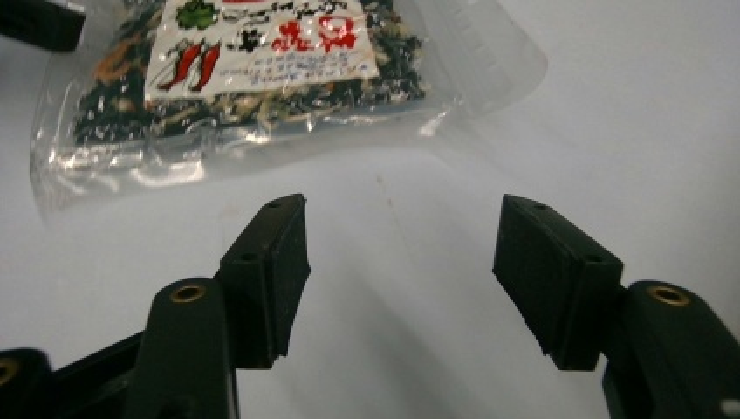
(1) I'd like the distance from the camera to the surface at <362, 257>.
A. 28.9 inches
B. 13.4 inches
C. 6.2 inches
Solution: C
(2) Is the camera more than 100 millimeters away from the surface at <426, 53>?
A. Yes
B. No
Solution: A
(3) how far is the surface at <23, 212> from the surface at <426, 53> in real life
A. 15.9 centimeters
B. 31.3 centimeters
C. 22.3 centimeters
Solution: C
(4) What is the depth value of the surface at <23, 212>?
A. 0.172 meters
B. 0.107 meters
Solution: A
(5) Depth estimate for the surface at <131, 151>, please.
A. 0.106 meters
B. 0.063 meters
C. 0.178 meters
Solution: C
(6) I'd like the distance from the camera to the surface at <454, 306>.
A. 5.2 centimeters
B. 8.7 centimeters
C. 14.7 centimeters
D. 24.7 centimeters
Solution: C
